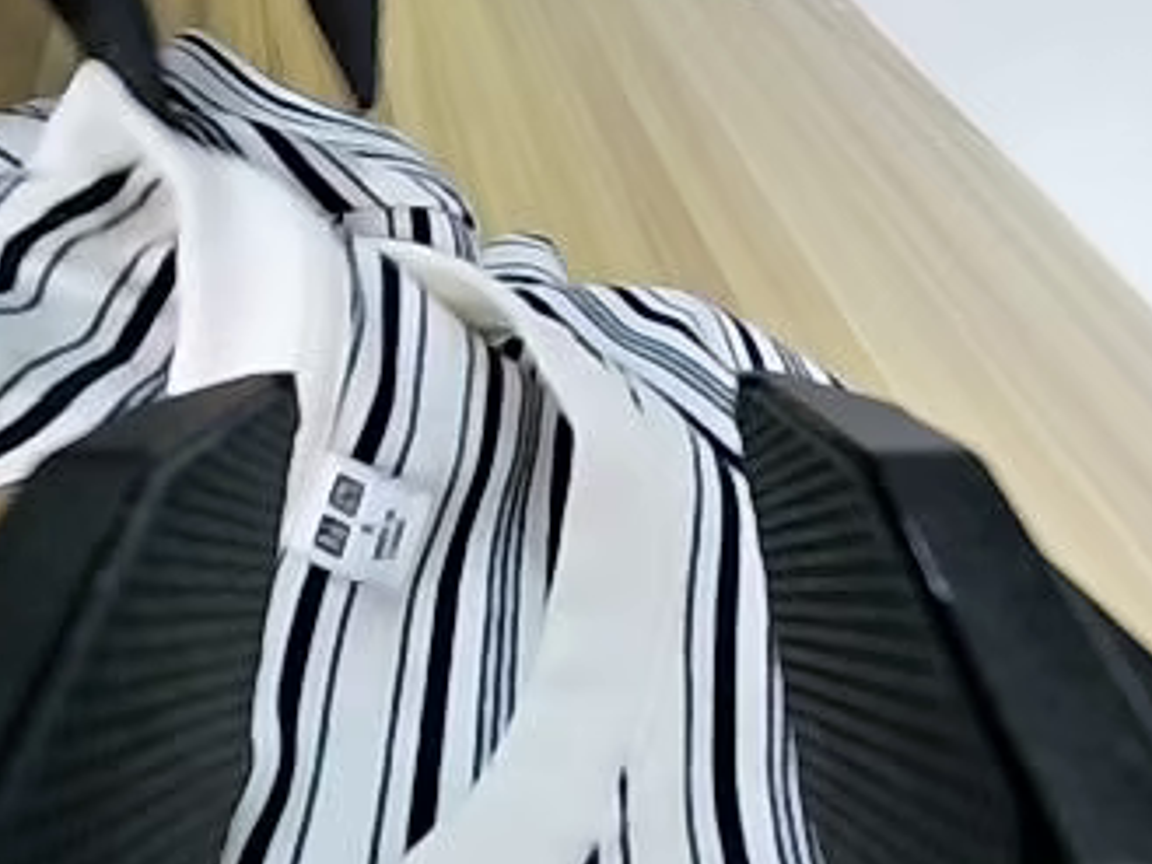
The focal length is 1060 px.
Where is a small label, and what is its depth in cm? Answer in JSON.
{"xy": [365, 522], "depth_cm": 16.8}
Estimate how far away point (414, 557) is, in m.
0.169
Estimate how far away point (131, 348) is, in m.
0.167
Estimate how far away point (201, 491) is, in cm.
7.8
